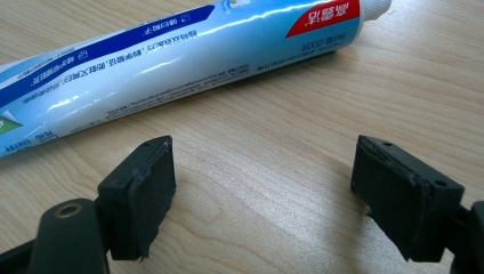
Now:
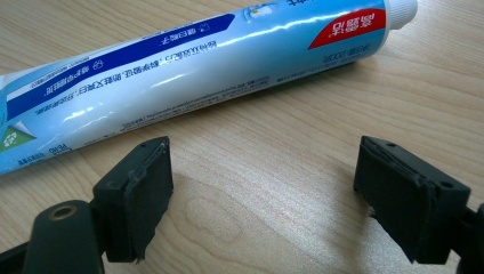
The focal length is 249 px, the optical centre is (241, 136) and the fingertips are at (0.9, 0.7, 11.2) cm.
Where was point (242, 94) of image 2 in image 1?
[224, 82]
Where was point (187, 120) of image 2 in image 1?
[171, 109]
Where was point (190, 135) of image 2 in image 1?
[174, 123]
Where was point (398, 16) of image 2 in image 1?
[374, 6]
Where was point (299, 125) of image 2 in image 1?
[280, 111]
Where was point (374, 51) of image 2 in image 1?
[351, 40]
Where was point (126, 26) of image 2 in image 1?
[113, 21]
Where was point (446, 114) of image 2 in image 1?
[421, 100]
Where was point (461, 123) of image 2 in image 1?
[435, 108]
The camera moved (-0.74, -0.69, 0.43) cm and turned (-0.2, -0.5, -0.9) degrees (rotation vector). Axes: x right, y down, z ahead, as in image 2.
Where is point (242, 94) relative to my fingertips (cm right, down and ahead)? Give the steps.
Same point in image 1: (224, 82)
Lens distortion: small
Without the rotation = (224, 82) rotated by (0.2, 0.5, 0.9) degrees = (227, 81)
Disparity in x = 227 - 242 = -15 px
Pixels from centre = 227 - 241 = -14 px
Depth = (focal length * move right - pixels from centre * move ahead) / disparity = (249 * (-0.74) - (-14) * 0.43) / (-15) = (-184.26 - (-6.02)) / (-15) = -178.24 / (-15) = 11.9 cm
Right of the camera = (x - centre x) * depth / focal length = (242 - 241) * 11.9 / 249 = 0.0 cm
Down from the camera = (y - centre y) * depth / focal length = (94 - 136) * 11.9 / 249 = -2.0 cm
From the fingertips = (right, down, depth) - fingertips = (0.0, -2.0, 11.9) - (0.9, 0.7, 11.2) = (-0.9, -2.7, 0.7) cm
Would closing now pinch that exact spot? no
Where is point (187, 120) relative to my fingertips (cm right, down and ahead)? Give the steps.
Same point in image 1: (171, 109)
Lens distortion: small
Without the rotation = (171, 109) rotated by (0.2, 0.5, 0.9) degrees = (174, 107)
Disparity in x = 174 - 187 = -13 px
Pixels from centre = 174 - 241 = -67 px
Depth = (focal length * move right - pixels from centre * move ahead) / disparity = (249 * (-0.74) - (-67) * 0.43) / (-13) = (-184.26 - (-28.81)) / (-13) = -155.45 / (-13) = 12.0 cm
Right of the camera = (x - centre x) * depth / focal length = (187 - 241) * 12.0 / 249 = -2.6 cm
Down from the camera = (y - centre y) * depth / focal length = (120 - 136) * 12.0 / 249 = -0.8 cm
From the fingertips = (right, down, depth) - fingertips = (-2.6, -0.8, 12.0) - (0.9, 0.7, 11.2) = (-3.5, -1.5, 0.8) cm
Would closing now pinch that exact spot? maybe
